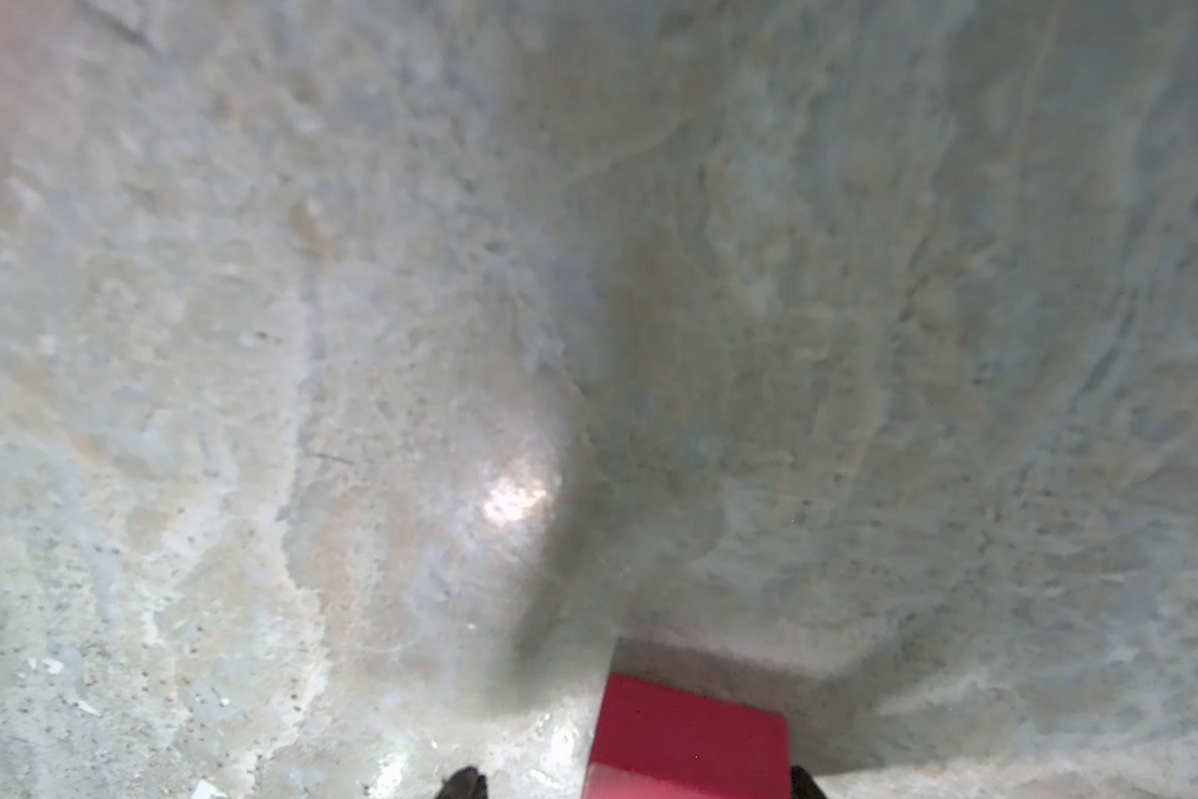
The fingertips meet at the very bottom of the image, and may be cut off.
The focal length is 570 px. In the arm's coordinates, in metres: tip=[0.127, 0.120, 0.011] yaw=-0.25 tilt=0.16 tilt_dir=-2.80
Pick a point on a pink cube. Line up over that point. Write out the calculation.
Pink cube: at (679, 796)
Going straight down, the gripper lands at: (629, 795)
Error right in the picture ≈ 0.009 m
Error up in the picture ≈ 0.010 m
Picture right, in the arm's axes = (cos(yaw), sin(yaw)) = (cos(-0.25), sin(-0.25)) = (0.969, -0.247)
Picture up, in the arm's axes = (-sin(yaw), cos(yaw)) = (0.247, 0.969)
Move = error right × picture right + error up × picture up = 0.009 × (0.969, -0.247) + 0.010 × (0.247, 0.969) = (0.011, 0.007) m
Goal = tip + move = (0.127, 0.120) + (0.011, 0.007) = (0.138, 0.127) m
Distance to move = √(0.011² + 0.007²) = 0.013 m
Lined up already (within 0.02 m)? 0.013 < 0.02, so yes
